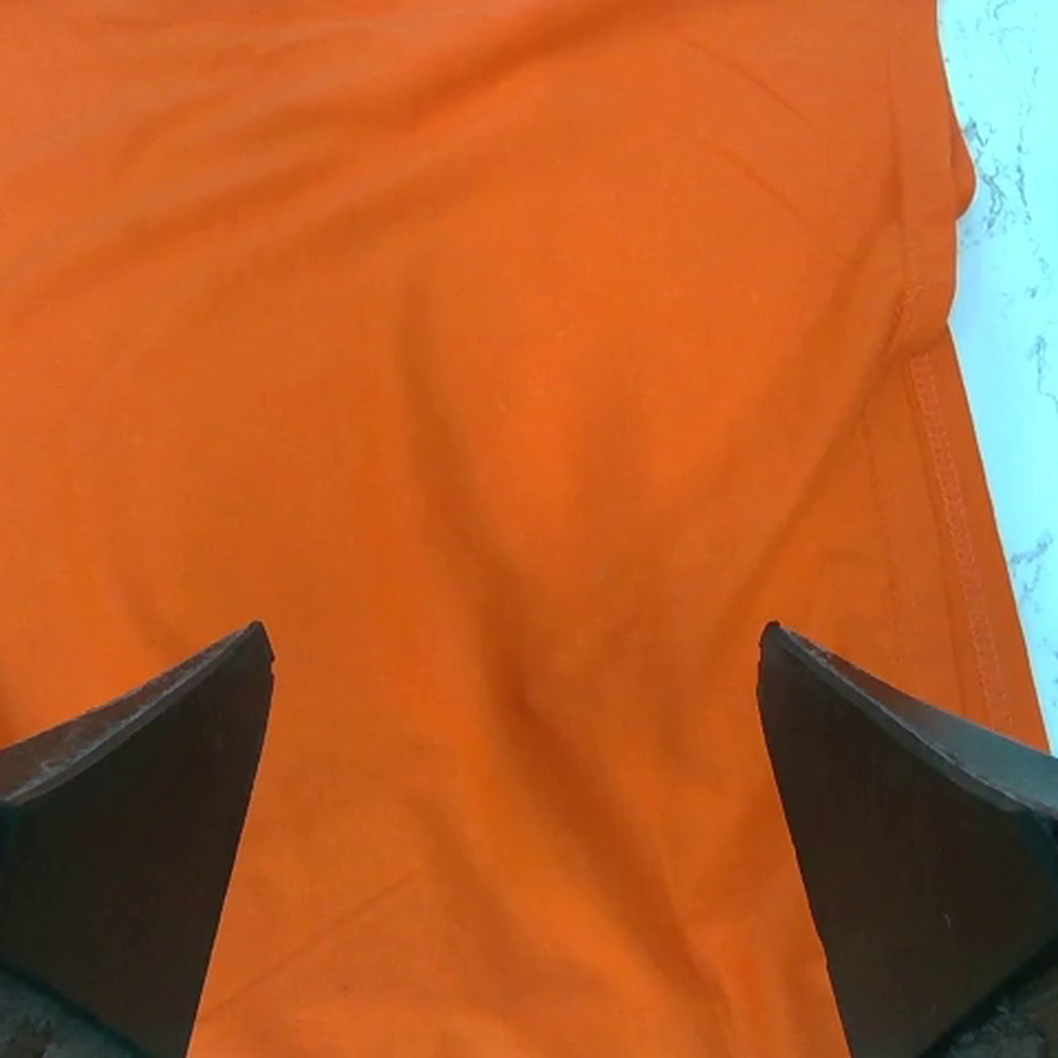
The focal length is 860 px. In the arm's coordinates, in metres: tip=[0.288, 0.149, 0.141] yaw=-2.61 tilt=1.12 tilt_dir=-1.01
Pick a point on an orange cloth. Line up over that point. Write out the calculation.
Orange cloth: pixel (490, 347)
Where the gripper would land: (534, 696)
Error right in the picture ~ -0.015 m
Error up in the picture ~ 0.117 m
Picture right, in the arm's axes = (cos(yaw), sin(yaw)) = (cos(-2.61), sin(-2.61)) = (-0.862, -0.507)
Picture up, in the arm's axes = (-sin(yaw), cos(yaw)) = (0.507, -0.862)
Move = error right * picture right + error up * picture up = -0.015 * (-0.862, -0.507) + 0.117 * (0.507, -0.862) = (0.072, -0.093) m
Target = tip + move = (0.288, 0.149) + (0.072, -0.093) = (0.360, 0.056) m
Length of the move = sqrt(0.072**2 + (-0.093)**2) = 0.118 m
Lined up to begin with (within 0.02 m)? 0.118 >= 0.02, so no
